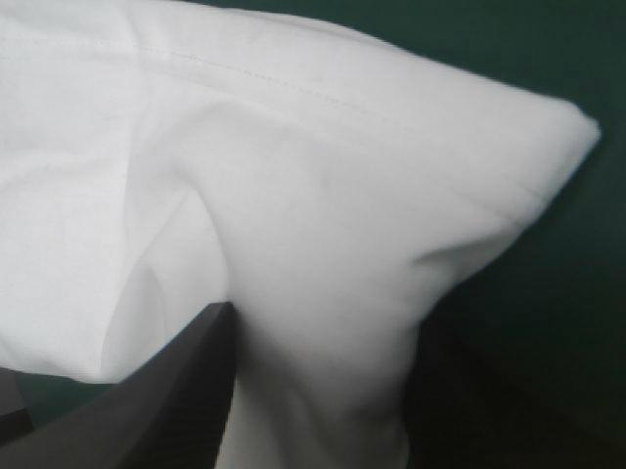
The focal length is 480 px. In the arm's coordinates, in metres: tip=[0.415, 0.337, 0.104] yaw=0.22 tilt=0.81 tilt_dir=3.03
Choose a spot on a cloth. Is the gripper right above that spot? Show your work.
Cloth: at (314, 175)
Going straight down, the gripper lands at: (317, 338)
Offset right in the picture ≈ 0.004 m
Offset up in the picture ≈ 0.042 m
Picture right, in the arm's axes = (cos(yaw), sin(yaw)) = (cos(0.22), sin(0.22)) = (0.976, 0.218)
Picture up, in the arm's axes = (-sin(yaw), cos(yaw)) = (-0.218, 0.976)
Move = offset right × picture right + offset up × picture up = 0.004 × (0.976, 0.218) + 0.042 × (-0.218, 0.976) = (-0.005, 0.042) m
Goal = tip + move = (0.415, 0.337) + (-0.005, 0.042) = (0.410, 0.379) m
Distance to move = √((-0.005)² + 0.042²) = 0.042 m
Lined up (within 0.02 m)? 0.042 ≥ 0.02, so no
